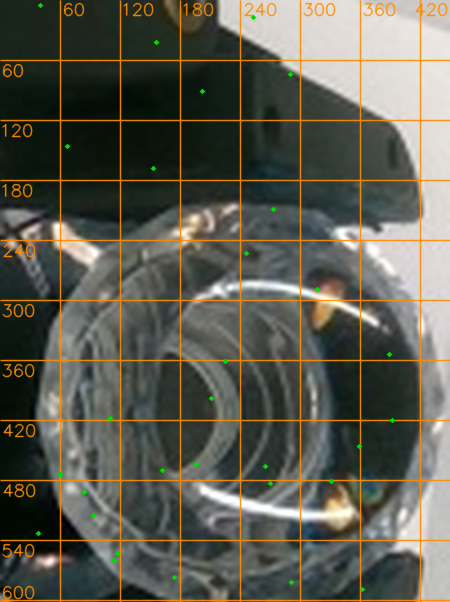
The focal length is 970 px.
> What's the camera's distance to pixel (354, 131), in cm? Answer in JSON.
{"value_cm": 9.8}
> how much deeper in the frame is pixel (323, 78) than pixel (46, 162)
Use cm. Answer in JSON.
{"value_cm": 6.8}
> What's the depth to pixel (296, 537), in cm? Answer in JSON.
{"value_cm": 9.2}
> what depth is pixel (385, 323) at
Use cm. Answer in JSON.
{"value_cm": 9.6}
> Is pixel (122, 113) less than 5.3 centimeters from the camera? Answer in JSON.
{"value": false}
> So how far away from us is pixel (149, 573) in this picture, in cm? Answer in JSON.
{"value_cm": 9.0}
